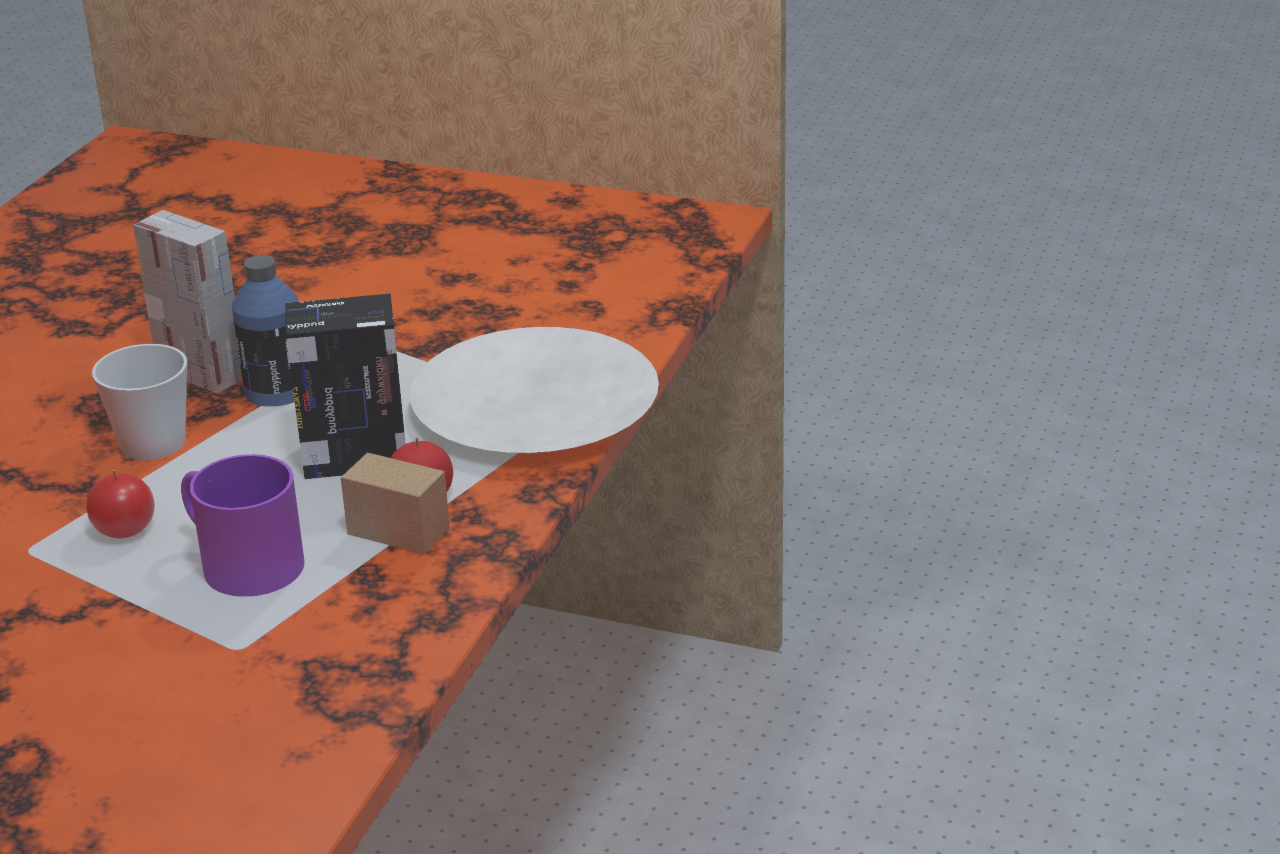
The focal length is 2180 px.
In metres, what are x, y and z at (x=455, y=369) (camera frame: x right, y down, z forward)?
(-0.188, -0.059, 2.216)

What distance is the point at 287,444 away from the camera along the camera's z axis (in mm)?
2127

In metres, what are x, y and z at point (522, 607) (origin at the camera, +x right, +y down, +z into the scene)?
(-0.161, 0.248, 2.984)

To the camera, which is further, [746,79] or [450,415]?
[746,79]

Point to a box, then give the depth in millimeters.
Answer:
[395,503], 1942 millimeters

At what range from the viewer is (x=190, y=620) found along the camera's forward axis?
74.13 inches

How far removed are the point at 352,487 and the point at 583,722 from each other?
894mm

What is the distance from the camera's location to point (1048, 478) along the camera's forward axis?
3.222 m

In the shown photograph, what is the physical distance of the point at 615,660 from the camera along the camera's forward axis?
113.25 inches

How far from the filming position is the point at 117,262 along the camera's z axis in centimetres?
247.8

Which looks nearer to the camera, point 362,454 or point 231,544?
point 231,544

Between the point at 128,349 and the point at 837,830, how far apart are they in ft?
3.370

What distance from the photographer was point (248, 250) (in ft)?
8.182

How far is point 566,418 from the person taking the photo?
2.146 m

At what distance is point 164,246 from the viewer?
215.8 cm

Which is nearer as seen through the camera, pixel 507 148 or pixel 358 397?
pixel 358 397

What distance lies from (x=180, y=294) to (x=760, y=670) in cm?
101.8

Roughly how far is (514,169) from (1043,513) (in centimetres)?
99.2
